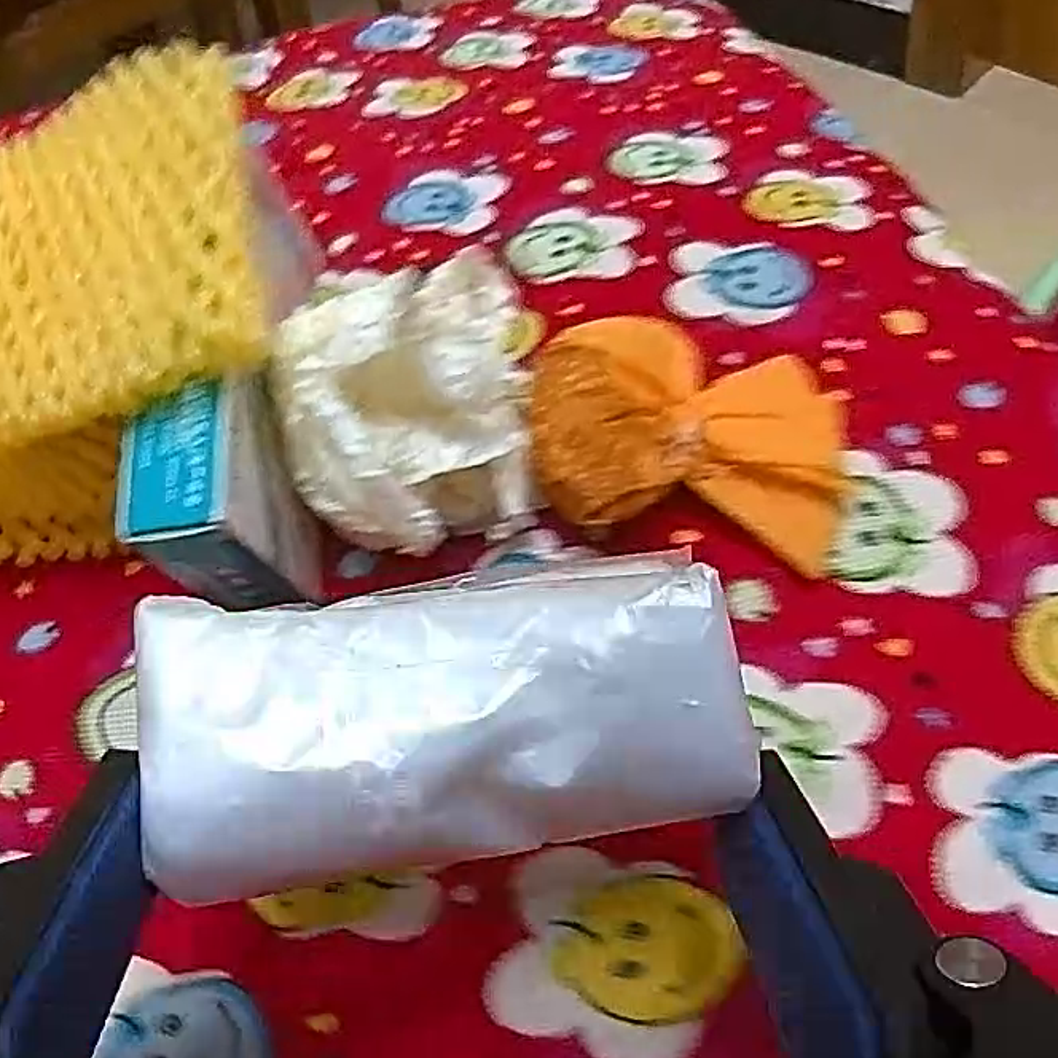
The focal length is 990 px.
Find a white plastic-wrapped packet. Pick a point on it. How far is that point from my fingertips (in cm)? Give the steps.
Where the fingertips would meet: at (458, 783), depth ≈ 12.9 cm
White plastic-wrapped packet: at (475, 717), depth ≈ 9.8 cm
Ahead = object depth − fingertip depth = 9.8 − 12.9 = -3.1 cm
Right of the fingertips ≈ 0.1 cm
Down from the fingertips ≈ -1.6 cm
Total distance = √(ahead² + right² + down²) = √((-3.1)² + 0.1² + (-1.6)²) = 3.5 cm
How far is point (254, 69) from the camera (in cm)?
39.9
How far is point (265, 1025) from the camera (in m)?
0.137
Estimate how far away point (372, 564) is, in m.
0.201
